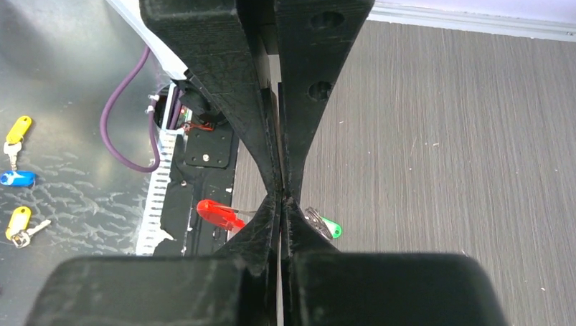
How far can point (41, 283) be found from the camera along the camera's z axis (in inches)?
16.90

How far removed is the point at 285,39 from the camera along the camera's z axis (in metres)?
0.075

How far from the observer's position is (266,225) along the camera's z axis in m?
0.102

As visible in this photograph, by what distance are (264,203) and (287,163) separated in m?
0.019

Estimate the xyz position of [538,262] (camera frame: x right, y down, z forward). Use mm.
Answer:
(395, 157, 484)

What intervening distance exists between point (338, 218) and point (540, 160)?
1.229ft

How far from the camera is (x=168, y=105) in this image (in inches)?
20.40

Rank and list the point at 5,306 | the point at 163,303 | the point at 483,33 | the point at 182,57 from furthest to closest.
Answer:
the point at 483,33
the point at 5,306
the point at 182,57
the point at 163,303

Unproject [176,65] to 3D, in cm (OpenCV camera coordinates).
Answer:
(-13.0, -11.4, 36.1)

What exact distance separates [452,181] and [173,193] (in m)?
0.450

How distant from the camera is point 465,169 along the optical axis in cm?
51.9

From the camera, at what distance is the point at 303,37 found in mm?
75

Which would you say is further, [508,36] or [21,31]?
[508,36]

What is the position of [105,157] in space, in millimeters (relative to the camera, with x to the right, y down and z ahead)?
(-288, -8, 485)

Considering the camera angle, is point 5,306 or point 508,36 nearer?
point 5,306

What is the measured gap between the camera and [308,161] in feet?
1.662

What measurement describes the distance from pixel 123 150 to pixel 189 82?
20.0 cm

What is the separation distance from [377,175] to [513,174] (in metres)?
0.237

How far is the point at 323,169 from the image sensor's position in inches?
19.83

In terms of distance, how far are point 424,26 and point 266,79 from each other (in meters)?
0.607

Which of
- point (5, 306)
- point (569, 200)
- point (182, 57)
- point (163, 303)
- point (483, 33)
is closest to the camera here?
point (163, 303)

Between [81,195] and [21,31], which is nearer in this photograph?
[81,195]

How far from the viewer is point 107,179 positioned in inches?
18.71
